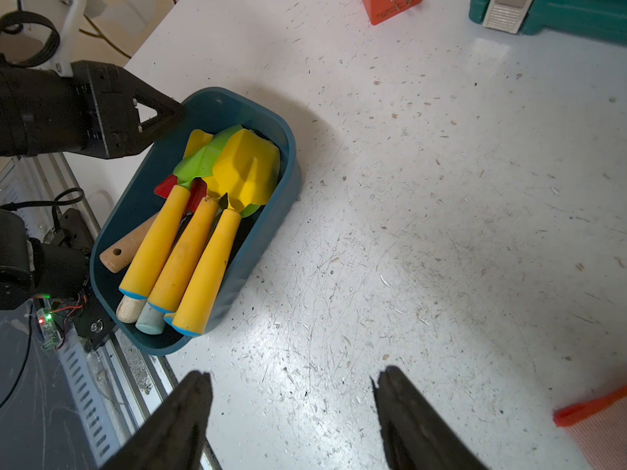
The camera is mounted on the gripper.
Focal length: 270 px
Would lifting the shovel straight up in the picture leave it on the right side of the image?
No.

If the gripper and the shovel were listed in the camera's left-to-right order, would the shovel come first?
Yes.

